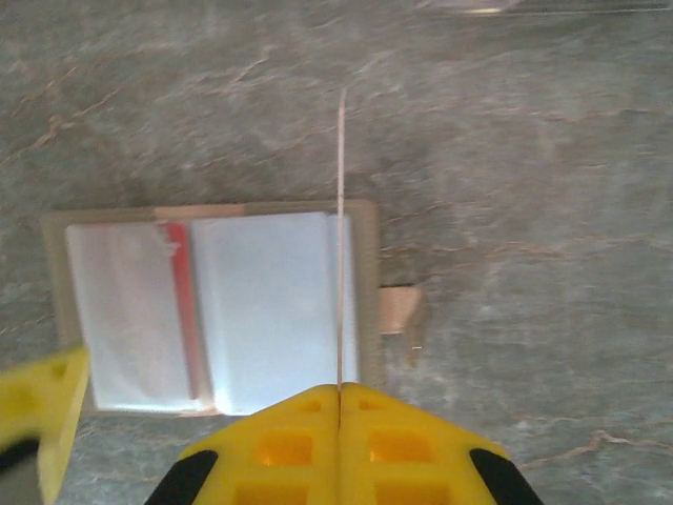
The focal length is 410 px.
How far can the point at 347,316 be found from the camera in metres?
0.185

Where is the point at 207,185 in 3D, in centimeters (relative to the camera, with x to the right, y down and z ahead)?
(-6.0, -2.9, 18.6)

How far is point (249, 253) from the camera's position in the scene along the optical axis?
0.181 metres

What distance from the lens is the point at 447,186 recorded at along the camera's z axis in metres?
0.173

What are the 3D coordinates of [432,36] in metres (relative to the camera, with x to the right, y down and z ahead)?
(0.037, -0.085, 0.163)

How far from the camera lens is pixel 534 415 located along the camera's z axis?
188 millimetres

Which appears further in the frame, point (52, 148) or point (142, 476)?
point (142, 476)

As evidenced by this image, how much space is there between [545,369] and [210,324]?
0.153 m

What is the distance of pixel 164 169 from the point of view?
18.7 cm

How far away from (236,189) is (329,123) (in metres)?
0.051

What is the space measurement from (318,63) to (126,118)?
91 millimetres

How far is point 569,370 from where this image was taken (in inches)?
7.16

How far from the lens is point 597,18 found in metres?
0.155

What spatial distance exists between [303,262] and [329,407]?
104mm

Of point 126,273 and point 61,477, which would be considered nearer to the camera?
point 61,477

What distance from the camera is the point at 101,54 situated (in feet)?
0.593

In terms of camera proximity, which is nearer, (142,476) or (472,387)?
(472,387)

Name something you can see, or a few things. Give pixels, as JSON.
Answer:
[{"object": "clear plastic stand", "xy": [473, 5]}]
